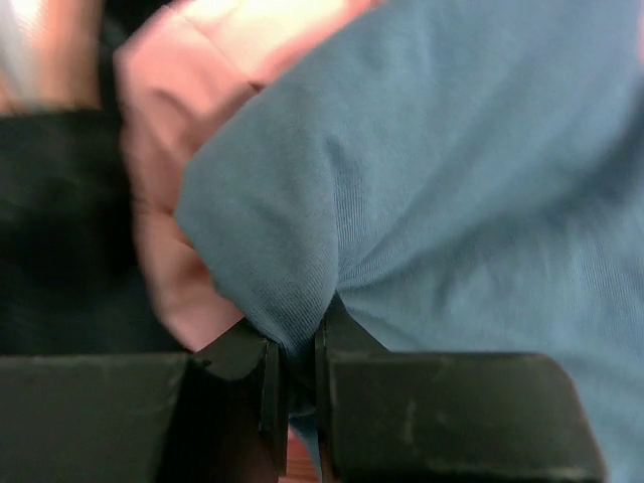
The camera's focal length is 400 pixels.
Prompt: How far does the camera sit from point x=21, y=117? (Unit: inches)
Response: 5.5 inches

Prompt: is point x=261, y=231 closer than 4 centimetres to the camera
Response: No

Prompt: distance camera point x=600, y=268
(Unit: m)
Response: 0.165 metres

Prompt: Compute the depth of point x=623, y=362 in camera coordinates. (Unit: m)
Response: 0.169 metres

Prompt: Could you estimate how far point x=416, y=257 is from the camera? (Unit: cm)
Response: 15.0 centimetres

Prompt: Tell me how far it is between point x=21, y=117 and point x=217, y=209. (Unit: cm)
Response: 9.6 centimetres

